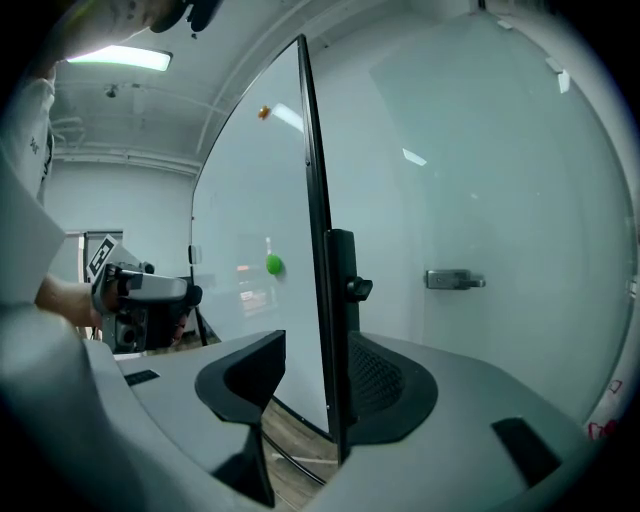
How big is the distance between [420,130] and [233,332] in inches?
42.19

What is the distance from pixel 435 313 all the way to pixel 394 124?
0.897 m

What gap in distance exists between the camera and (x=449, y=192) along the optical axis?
1.500 feet

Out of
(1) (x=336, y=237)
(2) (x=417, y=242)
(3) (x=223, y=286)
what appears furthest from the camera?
(2) (x=417, y=242)

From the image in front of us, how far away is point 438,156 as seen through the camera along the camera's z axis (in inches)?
18.27

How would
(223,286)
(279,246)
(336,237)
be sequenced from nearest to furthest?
(336,237)
(279,246)
(223,286)

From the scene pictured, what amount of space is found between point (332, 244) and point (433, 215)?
1.962 ft

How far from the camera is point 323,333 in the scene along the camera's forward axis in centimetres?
14.9

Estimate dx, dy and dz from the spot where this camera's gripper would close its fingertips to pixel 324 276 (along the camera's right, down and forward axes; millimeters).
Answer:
(13, -32, 40)

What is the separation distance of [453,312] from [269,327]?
2.133 feet

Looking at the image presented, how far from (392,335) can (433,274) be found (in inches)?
13.14

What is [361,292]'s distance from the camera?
5.27 inches

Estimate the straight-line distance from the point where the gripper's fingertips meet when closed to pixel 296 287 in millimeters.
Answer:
79

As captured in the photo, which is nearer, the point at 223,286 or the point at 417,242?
the point at 223,286

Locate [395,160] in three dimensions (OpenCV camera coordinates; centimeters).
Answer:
(36.0, -44.1, 58.7)

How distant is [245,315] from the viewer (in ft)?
0.981

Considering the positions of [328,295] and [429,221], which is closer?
[328,295]

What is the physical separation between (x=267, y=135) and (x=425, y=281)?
0.684 meters

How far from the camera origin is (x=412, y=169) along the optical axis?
0.545 meters

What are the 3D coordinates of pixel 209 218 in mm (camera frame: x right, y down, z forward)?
(-420, -144, 503)

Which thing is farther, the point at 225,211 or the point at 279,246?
the point at 225,211

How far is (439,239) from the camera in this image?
0.496 meters

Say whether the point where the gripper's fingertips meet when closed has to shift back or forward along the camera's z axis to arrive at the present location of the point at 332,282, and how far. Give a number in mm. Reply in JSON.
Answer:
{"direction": "forward", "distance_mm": 36}

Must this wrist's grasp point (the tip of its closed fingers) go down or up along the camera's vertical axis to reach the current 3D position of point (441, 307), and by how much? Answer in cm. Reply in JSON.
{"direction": "down", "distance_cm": 15.2}

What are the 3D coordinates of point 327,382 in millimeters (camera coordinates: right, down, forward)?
(11, 150, 147)

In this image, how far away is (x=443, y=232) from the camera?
485 millimetres

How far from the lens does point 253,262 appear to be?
256 millimetres
